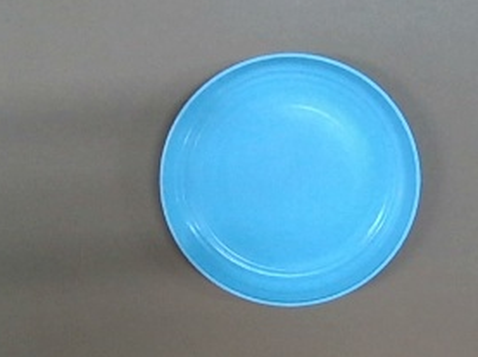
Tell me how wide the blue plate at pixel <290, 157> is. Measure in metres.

Best guess: 0.195m.

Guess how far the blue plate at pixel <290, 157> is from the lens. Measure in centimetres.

Roughly 51.4cm.

